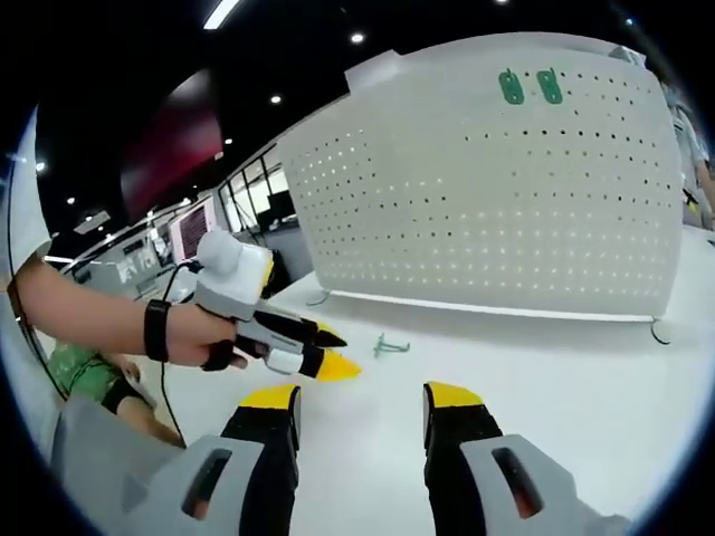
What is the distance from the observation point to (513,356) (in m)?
0.23

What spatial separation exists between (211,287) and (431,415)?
0.19 meters

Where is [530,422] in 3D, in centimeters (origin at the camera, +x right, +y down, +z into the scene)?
(16.2, 14.1, 15.0)

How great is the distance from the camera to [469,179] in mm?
264

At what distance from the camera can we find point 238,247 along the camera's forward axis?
0.18 meters

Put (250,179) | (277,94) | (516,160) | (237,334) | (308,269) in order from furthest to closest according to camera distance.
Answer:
(250,179)
(277,94)
(308,269)
(516,160)
(237,334)

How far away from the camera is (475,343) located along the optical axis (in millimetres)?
281

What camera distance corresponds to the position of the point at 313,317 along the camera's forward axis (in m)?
0.46

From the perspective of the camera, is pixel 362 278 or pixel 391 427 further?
pixel 362 278

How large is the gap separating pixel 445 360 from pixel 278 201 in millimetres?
2880

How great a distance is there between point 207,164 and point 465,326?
0.73 metres

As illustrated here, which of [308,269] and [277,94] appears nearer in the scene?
[308,269]

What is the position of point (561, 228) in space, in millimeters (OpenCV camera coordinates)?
(252, -60, 214)

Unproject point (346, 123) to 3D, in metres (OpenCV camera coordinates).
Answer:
(-0.023, -0.246, 0.323)

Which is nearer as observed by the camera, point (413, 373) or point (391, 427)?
point (391, 427)

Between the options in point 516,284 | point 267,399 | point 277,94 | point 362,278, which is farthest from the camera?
point 277,94

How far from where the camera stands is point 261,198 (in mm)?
5030

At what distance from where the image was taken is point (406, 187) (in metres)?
0.32

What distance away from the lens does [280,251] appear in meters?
2.54

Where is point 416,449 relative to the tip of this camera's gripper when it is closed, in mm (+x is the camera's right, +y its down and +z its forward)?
(40, 106, 44)

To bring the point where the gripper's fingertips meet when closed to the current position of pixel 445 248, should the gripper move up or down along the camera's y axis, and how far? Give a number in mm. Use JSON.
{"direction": "up", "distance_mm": 96}

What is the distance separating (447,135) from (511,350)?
0.942 feet

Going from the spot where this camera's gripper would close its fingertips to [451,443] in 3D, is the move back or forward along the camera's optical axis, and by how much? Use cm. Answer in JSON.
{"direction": "back", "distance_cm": 7.1}

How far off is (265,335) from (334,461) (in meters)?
0.14

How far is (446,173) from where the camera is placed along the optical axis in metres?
0.28

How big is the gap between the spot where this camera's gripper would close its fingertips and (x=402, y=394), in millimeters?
143

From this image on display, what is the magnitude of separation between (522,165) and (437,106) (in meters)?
0.13
